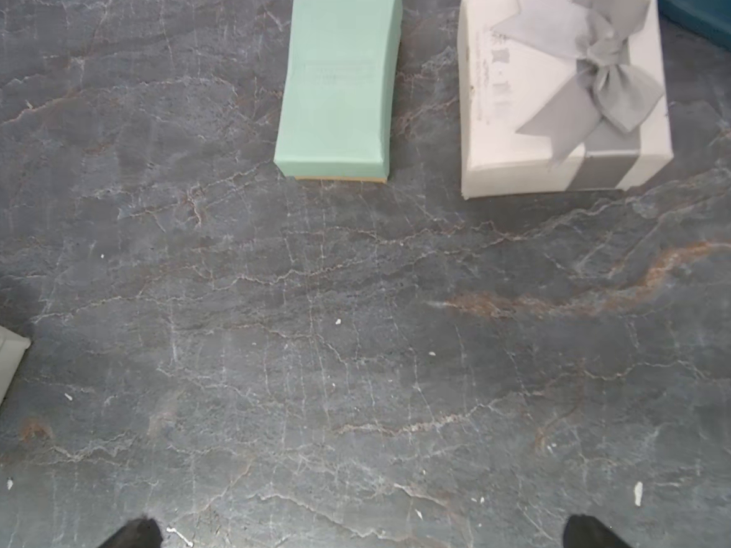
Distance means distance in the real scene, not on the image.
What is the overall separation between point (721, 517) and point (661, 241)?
0.350ft

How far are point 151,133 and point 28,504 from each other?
7.70 inches

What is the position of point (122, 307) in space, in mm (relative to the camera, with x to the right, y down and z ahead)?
(-130, 17, 222)

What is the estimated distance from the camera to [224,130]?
23.0 centimetres

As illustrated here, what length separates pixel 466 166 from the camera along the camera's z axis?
0.555 ft

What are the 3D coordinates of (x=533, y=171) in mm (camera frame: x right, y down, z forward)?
(66, -37, 167)

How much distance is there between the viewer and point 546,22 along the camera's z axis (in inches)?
6.65

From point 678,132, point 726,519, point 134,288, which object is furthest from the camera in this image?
point 134,288

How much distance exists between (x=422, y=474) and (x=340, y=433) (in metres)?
0.041

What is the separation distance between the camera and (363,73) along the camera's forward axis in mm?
188

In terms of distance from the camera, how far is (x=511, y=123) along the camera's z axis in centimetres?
16.5

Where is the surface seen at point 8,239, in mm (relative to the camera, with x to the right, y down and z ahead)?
(-207, -18, 242)

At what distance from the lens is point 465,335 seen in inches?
7.48

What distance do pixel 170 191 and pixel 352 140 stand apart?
110 mm

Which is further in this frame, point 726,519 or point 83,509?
point 83,509

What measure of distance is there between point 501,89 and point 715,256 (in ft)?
0.373

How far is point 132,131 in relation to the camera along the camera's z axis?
0.240 metres

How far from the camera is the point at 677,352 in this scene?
174mm

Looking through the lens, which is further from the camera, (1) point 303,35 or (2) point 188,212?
(2) point 188,212

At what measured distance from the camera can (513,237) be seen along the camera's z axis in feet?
0.638

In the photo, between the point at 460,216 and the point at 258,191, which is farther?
the point at 258,191

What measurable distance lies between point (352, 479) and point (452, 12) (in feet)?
0.721

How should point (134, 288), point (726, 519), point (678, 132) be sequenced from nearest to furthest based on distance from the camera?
point (726, 519) < point (678, 132) < point (134, 288)
